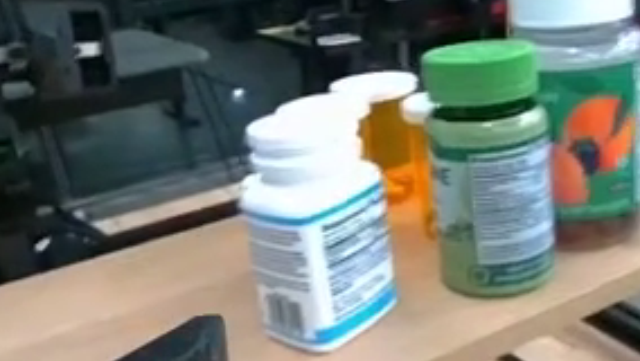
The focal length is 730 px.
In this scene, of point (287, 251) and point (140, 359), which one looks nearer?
point (140, 359)

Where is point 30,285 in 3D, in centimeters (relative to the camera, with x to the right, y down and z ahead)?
(-14.5, 5.4, 38.6)

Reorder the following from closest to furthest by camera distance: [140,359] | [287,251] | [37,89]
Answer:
[140,359], [287,251], [37,89]

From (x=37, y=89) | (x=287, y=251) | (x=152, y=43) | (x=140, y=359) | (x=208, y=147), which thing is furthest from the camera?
(x=208, y=147)

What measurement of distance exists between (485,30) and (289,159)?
244.8cm

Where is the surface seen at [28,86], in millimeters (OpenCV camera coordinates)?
(-187, -60, 502)

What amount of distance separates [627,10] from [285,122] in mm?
152

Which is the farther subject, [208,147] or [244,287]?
[208,147]

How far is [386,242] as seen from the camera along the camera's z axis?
288mm

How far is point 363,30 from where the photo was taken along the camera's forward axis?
8.172 feet

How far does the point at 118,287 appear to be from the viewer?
365mm

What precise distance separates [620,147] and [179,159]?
3.463 meters

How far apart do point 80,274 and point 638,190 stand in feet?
0.916

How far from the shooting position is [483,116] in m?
0.276

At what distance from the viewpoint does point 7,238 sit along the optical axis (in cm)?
69.8

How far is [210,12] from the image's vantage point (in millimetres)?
3614

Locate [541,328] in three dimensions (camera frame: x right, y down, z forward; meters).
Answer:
(0.088, 0.058, 0.281)

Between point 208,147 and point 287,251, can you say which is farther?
point 208,147

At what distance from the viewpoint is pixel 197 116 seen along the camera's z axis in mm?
3691

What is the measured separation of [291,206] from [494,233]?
8.2 cm

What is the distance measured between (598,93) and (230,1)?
136.62 inches

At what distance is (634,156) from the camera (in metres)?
0.310

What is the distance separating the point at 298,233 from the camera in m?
0.259
